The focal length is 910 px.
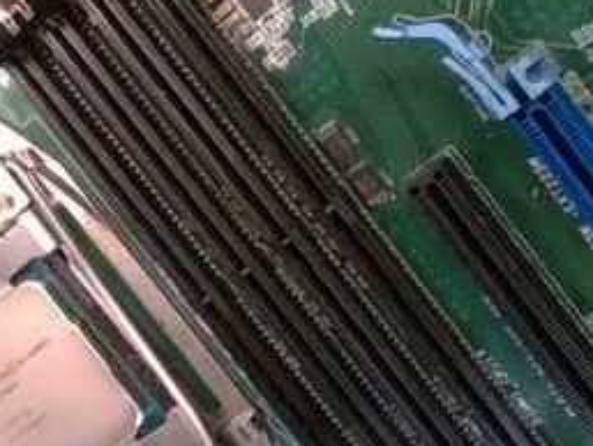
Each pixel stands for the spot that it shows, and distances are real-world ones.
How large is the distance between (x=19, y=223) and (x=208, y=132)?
44mm

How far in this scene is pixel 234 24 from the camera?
6.52 inches

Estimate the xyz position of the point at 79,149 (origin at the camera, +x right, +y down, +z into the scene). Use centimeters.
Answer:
(-4.2, -1.4, 17.4)

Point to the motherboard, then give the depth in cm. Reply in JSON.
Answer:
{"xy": [467, 63], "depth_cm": 14.4}

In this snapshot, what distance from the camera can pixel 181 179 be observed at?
0.561ft

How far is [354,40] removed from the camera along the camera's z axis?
163 mm

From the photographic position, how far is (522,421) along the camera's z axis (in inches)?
6.81

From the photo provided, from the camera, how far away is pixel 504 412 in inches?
6.68

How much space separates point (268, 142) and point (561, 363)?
2.53 inches

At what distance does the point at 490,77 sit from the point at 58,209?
8.9cm

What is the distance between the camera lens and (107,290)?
0.182 meters

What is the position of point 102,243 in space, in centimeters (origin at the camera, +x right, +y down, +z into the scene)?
(-4.0, 0.4, 18.2)

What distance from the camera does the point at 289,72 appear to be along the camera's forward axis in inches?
6.58

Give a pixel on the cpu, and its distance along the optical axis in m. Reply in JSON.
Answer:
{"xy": [28, 387], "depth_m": 0.188}

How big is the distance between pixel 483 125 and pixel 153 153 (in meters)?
0.060

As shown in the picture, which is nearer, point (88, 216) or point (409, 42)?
point (409, 42)

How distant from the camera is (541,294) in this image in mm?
158
